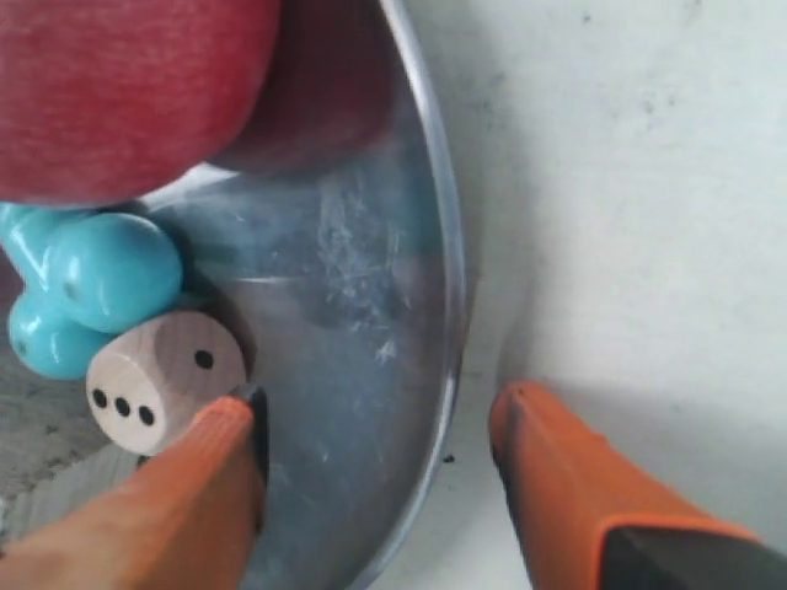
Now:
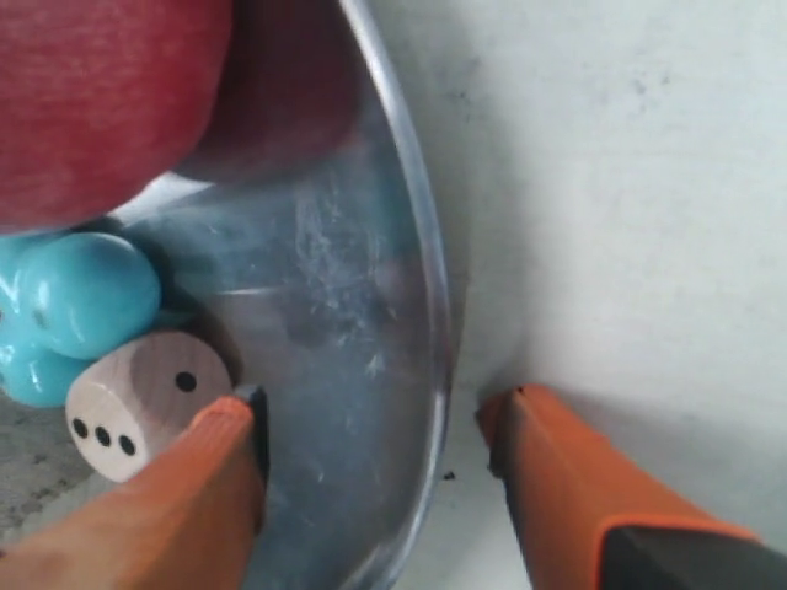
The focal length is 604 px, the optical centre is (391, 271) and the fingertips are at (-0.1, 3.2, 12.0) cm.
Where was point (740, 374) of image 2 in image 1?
[724, 370]
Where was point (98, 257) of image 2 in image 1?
[129, 237]
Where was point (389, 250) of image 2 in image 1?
[409, 244]
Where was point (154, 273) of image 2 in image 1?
[178, 256]
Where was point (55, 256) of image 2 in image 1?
[88, 233]
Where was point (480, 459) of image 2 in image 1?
[479, 443]
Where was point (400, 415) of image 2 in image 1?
[408, 398]
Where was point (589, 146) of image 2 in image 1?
[599, 158]
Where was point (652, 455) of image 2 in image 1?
[639, 444]
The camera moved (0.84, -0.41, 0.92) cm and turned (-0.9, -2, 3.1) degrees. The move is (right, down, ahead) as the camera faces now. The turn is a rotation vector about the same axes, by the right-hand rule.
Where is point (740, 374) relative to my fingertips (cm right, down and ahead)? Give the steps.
Same point in image 1: (724, 370)
Lens distortion: small
Corrected for the turn = (724, 370) rotated by (0.9, 2, -3.1) degrees = (756, 343)
Parallax in y = 343 - 374 = -31 px
Pixels from centre = 343 - 271 = 72 px
Depth = (focal length * move down - pixels from centre * move ahead) / parallax = (604 * (-0.41) - 72 * 0.92) / (-31) = (-247.64 - 66.24) / (-31) = -313.88 / (-31) = 10.1 cm
Right of the camera = (x - centre x) * depth / focal length = (740 - 391) * 10.1 / 604 = 5.8 cm
Down from the camera = (y - centre y) * depth / focal length = (374 - 271) * 10.1 / 604 = 1.7 cm
From the fingertips = (right, down, depth) - fingertips = (5.8, 1.7, 10.1) - (-0.1, 3.2, 12.0) = (5.9, -1.5, -1.9) cm
Would the fingertips close on that exact spot? no
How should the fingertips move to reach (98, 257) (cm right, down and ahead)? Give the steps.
Same point in image 1: (129, 237)
Lens distortion: small
Corrected for the turn = (129, 237) rotated by (0.9, 2, -3.1) degrees = (152, 242)
Parallax in x = 152 - 98 = 54 px
Pixels from centre = 152 - 391 = -239 px
Depth = (focal length * move right - pixels from centre * move ahead) / parallax = (604 * 0.84 - (-239) * 0.92) / 54 = (507.36 - (-219.88)) / 54 = 727.24 / 54 = 13.5 cm
Right of the camera = (x - centre x) * depth / focal length = (98 - 391) * 13.5 / 604 = -6.5 cm
Down from the camera = (y - centre y) * depth / focal length = (257 - 271) * 13.5 / 604 = -0.3 cm
From the fingertips = (right, down, depth) - fingertips = (-6.5, -0.3, 13.5) - (-0.1, 3.2, 12.0) = (-6.4, -3.5, 1.5) cm
Would the fingertips close on that exact spot? no
